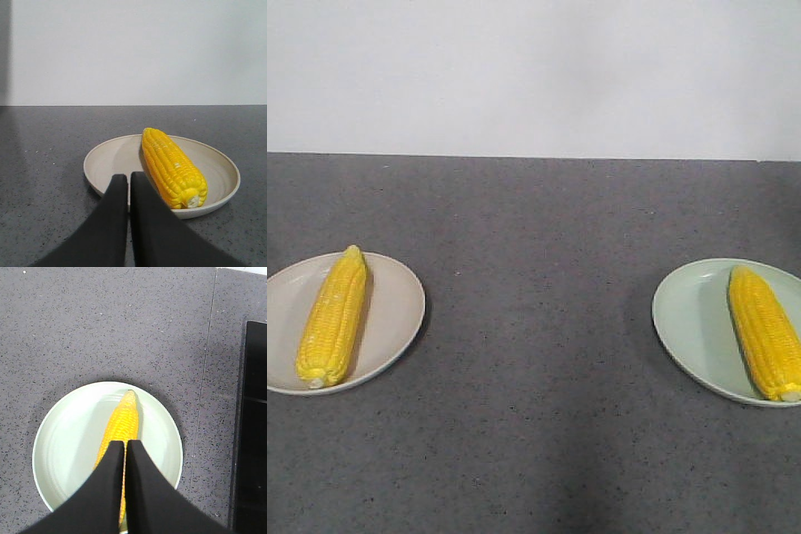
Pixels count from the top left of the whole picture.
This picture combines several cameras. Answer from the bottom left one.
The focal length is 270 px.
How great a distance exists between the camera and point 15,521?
35.8 cm

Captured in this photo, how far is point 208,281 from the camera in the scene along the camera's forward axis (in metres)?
0.49

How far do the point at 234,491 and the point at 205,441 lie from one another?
0.239ft

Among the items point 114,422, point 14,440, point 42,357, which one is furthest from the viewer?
point 42,357

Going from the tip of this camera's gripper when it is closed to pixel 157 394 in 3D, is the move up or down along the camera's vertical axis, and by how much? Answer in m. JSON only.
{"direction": "up", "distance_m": 0.035}

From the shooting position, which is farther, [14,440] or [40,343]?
[40,343]

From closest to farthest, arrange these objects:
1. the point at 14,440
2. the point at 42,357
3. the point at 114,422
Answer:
the point at 114,422
the point at 14,440
the point at 42,357

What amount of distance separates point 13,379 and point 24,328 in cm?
9.0

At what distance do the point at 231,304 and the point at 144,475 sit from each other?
0.46 metres

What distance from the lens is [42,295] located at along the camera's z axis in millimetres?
467

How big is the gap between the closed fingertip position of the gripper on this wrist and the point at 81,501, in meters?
0.05

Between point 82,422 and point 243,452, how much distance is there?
230 mm

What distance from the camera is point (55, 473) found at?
1.207 ft

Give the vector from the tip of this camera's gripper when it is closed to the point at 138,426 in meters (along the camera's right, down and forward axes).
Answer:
(0.009, 0.009, 0.250)

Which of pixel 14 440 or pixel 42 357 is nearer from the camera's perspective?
pixel 14 440

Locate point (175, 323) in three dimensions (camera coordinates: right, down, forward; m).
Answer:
(0.070, -0.128, 0.458)

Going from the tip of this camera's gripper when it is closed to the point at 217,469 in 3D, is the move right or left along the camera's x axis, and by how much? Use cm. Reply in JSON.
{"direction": "right", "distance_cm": 11.8}

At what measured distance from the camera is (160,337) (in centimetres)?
44.9

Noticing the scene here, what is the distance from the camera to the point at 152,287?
1.573 ft

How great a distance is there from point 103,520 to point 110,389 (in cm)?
33.8

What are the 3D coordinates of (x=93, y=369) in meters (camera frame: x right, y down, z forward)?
(-0.062, -0.049, 0.427)

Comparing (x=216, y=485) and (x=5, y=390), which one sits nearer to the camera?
(x=216, y=485)

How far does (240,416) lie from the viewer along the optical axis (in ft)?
1.35

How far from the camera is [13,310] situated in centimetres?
45.5

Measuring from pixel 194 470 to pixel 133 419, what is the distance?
0.366ft

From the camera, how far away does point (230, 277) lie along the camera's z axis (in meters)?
0.49

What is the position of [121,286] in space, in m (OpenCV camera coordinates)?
(-0.021, -0.200, 0.478)
